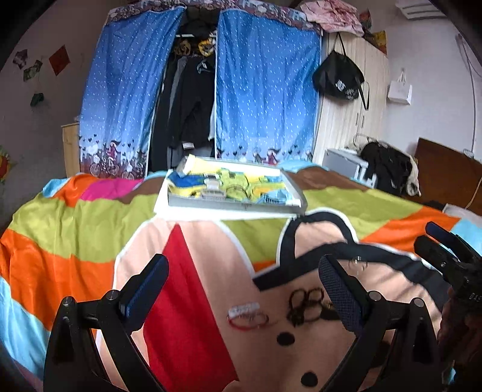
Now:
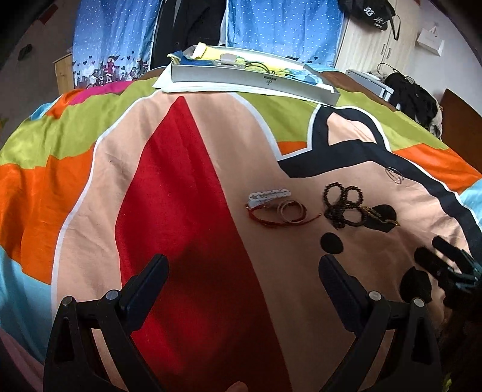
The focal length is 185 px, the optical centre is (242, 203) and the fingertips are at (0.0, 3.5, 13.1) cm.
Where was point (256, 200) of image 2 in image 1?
[233, 313]
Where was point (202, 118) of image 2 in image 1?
[194, 248]
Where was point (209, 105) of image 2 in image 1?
[199, 234]
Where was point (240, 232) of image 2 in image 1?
[223, 335]
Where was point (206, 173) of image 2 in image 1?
[199, 294]
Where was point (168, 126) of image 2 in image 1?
[169, 254]
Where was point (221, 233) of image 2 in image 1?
[210, 336]
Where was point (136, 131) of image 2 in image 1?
[146, 257]
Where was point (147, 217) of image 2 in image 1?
[162, 326]
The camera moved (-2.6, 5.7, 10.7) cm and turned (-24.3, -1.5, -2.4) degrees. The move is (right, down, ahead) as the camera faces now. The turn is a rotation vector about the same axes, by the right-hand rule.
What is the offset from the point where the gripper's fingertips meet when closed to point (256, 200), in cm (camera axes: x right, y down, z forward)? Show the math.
Match in image 1: (233, 313)
Lens distortion: too large to triangulate
Depth by eye ~ 20.5 cm
Right of the camera = (x - centre x) * depth / focal length = (256 - 242) * 20.5 / 185 = 1.6 cm
Down from the camera = (y - centre y) * depth / focal length = (200 - 203) * 20.5 / 185 = -0.3 cm
From the fingertips = (right, down, depth) - fingertips = (1.6, -0.3, 20.5) - (0.0, 3.5, 13.1) = (1.6, -3.8, 7.4) cm
Between the fingers? no
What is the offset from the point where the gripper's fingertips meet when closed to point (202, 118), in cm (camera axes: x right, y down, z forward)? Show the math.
Match in image 1: (194, 248)
Lens distortion: too large to triangulate
Depth by eye ~ 25.0 cm
Right of the camera ~ -5.9 cm
Down from the camera ~ -12.5 cm
From the fingertips = (right, down, depth) - fingertips = (-5.9, -12.5, 25.0) - (0.0, 3.5, 13.1) = (-5.9, -16.0, 11.9) cm
Between the fingers? no
